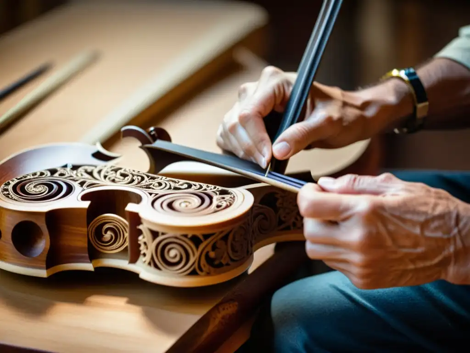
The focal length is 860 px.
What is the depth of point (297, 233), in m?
0.737
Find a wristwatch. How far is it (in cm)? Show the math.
Position in the image: (416, 98)
Endpoints: (406, 67), (417, 131)
Size in pixels = √((417 - 406)² + (131 - 67)²) = 65 px
Actual size ≈ 6.7 cm
Distance from the camera = focal length · actual size / size in pixels = 860 · 6.7 / 65 = 88.6 cm
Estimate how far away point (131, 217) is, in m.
0.646
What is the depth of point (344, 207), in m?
0.618
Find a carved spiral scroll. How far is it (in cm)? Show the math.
Position in the image: (191, 203)
Endpoints: (152, 204), (232, 201)
Size in pixels = √((232 - 152)² + (204 - 201)²) = 80 px
Actual size ≈ 6.2 cm
Distance from the camera = focal length · actual size / size in pixels = 860 · 6.2 / 80 = 66.7 cm
